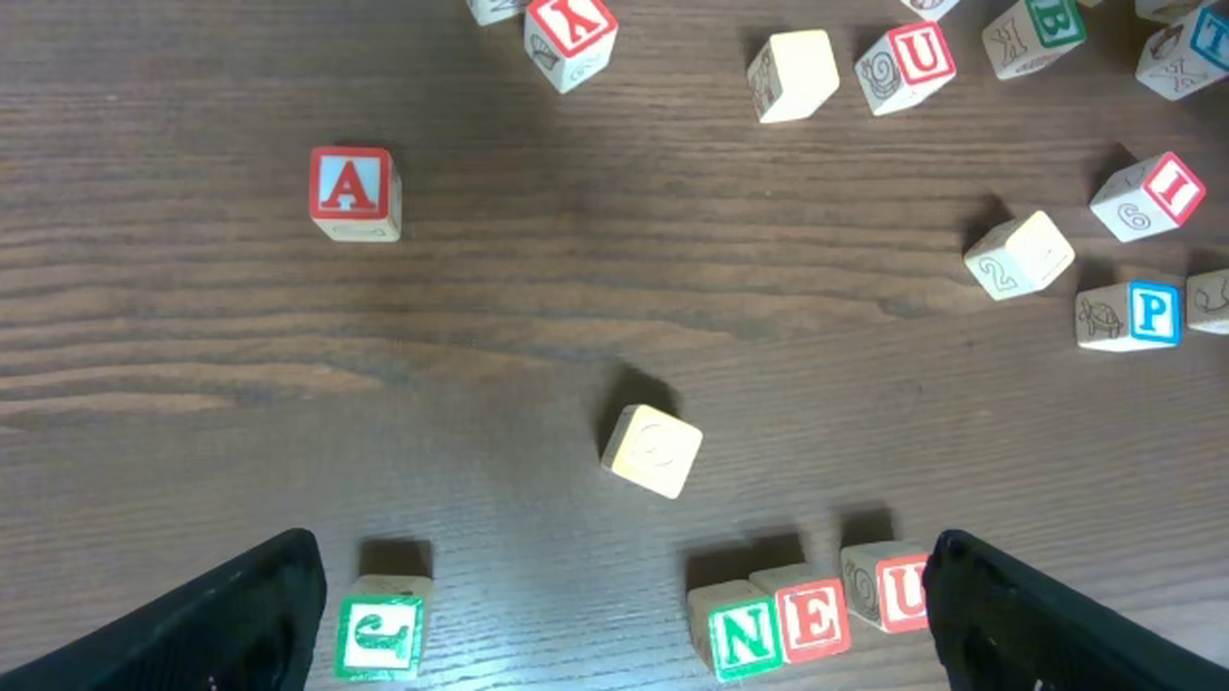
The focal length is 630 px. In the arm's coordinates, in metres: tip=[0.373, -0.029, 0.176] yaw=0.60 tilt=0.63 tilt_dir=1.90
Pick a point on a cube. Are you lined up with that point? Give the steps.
Cube: at (354, 187)
Spot straight below the gripper: (535, 484)
Error right in the picture ≈ -0.076 m
Error up in the picture ≈ 0.117 m
Picture right, in the arm's axes = (cos(yaw), sin(yaw)) = (cos(0.60), sin(0.60)) = (0.825, 0.565)
Picture up, in the arm's axes = (-sin(yaw), cos(yaw)) = (-0.565, 0.825)
Move = error right * picture right + error up * picture up = -0.076 * (0.825, 0.565) + 0.117 * (-0.565, 0.825) = (-0.129, 0.054) m
Goal = tip + move = (0.373, -0.029) + (-0.129, 0.054) = (0.244, 0.025) m
Distance to move = sqrt((-0.129)^2 + 0.054^2) = 0.140 m
Lined up (within 0.02 m)? 0.140 >= 0.02, so no
